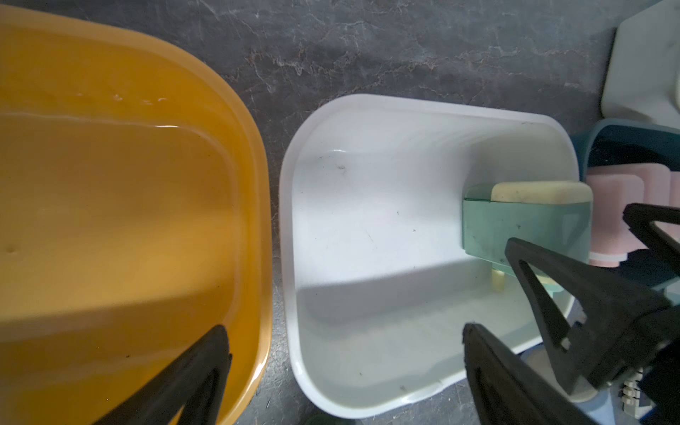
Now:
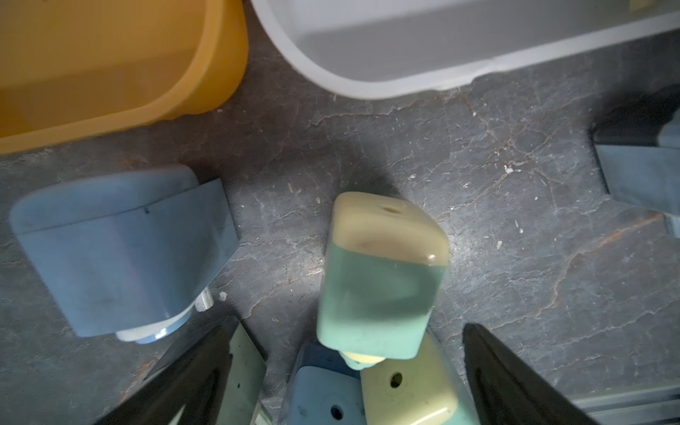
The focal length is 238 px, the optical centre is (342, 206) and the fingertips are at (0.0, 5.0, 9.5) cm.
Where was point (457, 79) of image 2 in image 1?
[421, 398]
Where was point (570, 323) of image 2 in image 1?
out of view
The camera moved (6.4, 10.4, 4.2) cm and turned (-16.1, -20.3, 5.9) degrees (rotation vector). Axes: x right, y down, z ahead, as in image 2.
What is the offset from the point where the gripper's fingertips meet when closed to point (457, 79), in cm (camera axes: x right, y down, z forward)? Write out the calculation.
Same point in image 1: (421, 398)
Lens distortion: small, but non-square pixels can throw off triangulation
Depth by eye ≈ 9.6 cm
Right of the camera ≈ 4.6 cm
Down from the camera ≈ -4.8 cm
From the fingertips = (right, down, depth) - fingertips = (4.6, -4.8, 9.6) - (0.0, 5.0, 9.5) = (4.6, -9.8, 0.1) cm
Would closing now pinch that exact spot? no
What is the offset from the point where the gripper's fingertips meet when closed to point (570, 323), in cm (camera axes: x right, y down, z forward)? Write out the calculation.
Same point in image 1: out of view, so can't triangulate
Depth by eye ≈ 20.8 cm
Right of the camera ≈ 20.0 cm
Down from the camera ≈ 9.7 cm
From the fingertips = (right, down, depth) - fingertips = (20.0, 9.7, 20.8) - (0.0, 5.0, 9.5) = (20.0, 4.7, 11.3) cm
Would closing now pinch that exact spot? no
